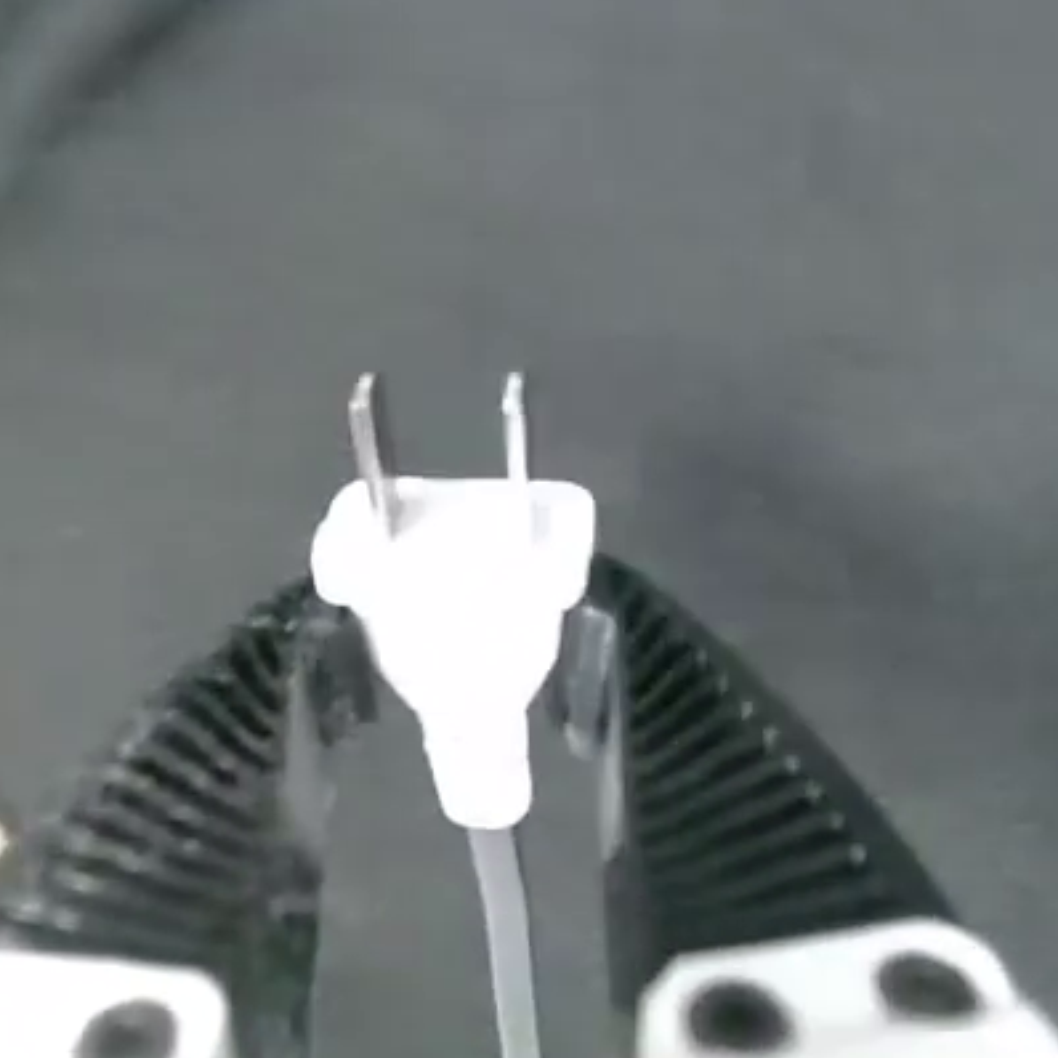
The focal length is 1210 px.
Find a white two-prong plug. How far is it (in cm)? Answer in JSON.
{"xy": [458, 575], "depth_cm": 11.8}
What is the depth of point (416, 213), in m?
0.143
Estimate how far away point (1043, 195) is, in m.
0.132
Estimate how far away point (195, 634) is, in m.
0.183
